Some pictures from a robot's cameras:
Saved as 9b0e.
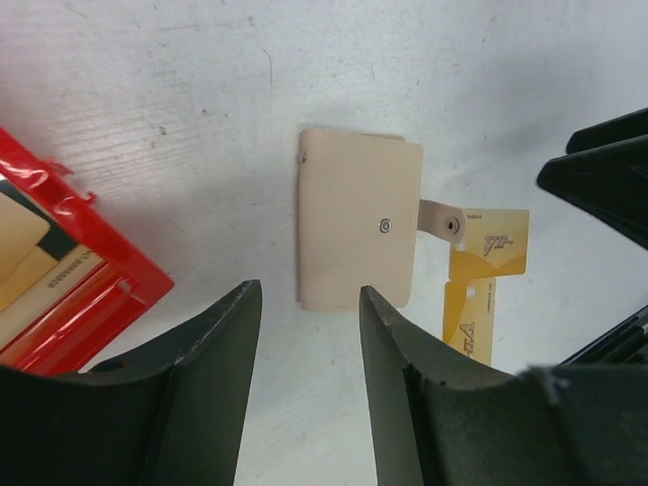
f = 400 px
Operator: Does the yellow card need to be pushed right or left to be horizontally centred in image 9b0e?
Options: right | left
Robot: left
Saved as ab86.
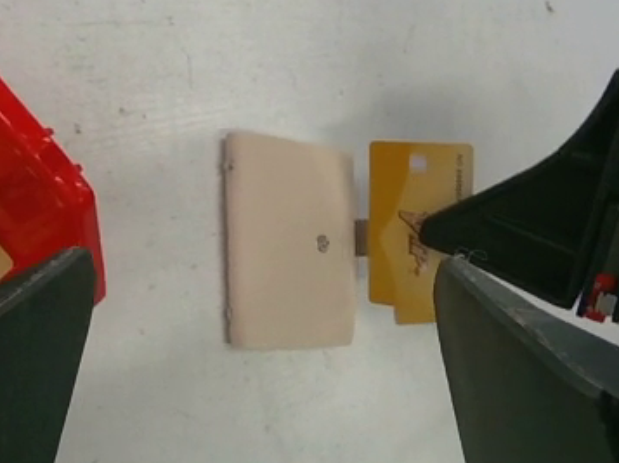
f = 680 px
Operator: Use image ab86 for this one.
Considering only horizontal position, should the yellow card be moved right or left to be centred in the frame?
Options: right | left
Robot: left
